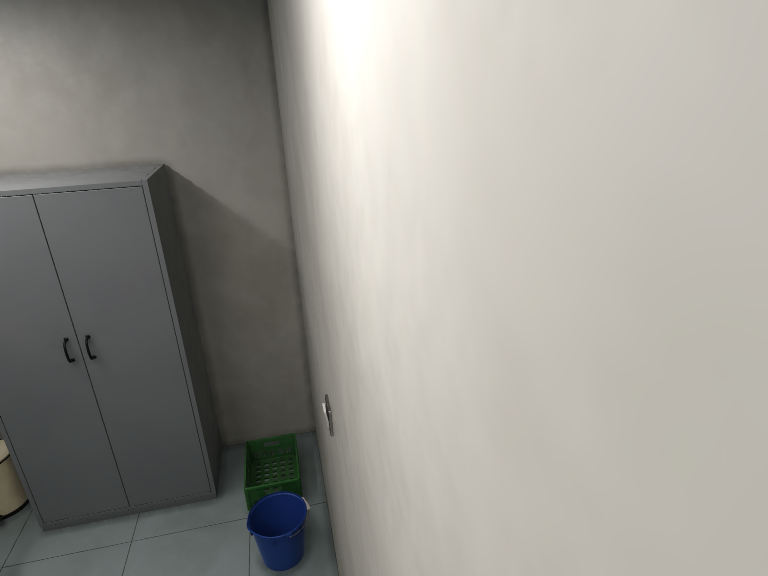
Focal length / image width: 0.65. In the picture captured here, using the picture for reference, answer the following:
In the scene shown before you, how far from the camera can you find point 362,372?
63.8 centimetres

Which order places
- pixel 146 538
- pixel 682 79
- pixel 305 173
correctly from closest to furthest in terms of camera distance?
1. pixel 682 79
2. pixel 305 173
3. pixel 146 538

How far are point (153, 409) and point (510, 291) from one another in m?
2.741

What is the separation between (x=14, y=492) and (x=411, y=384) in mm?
3354

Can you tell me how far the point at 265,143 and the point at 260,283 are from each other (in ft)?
2.569

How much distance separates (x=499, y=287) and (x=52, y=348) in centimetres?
267.3

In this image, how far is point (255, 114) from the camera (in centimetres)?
257.5

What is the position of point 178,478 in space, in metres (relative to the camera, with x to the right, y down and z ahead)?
(-1.117, 1.035, 2.754)

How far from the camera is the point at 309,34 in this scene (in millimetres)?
762

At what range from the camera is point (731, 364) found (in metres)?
0.097

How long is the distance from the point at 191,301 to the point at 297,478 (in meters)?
1.134

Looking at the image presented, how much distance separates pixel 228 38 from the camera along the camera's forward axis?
7.951 ft

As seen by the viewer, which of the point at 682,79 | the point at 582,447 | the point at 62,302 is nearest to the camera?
the point at 682,79

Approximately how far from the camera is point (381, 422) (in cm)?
53.6

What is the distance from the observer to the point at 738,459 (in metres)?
0.098

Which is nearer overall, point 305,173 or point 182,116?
point 305,173

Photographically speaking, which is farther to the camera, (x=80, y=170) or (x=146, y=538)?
(x=146, y=538)

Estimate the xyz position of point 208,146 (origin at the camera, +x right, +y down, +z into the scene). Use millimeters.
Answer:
(-894, -721, 2582)

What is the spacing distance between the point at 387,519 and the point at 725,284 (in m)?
0.556

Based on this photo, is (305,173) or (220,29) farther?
(220,29)

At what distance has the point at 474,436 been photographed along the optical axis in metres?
0.249

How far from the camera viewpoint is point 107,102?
2411mm

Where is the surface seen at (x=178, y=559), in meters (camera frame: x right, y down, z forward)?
(-1.019, 1.346, 2.511)
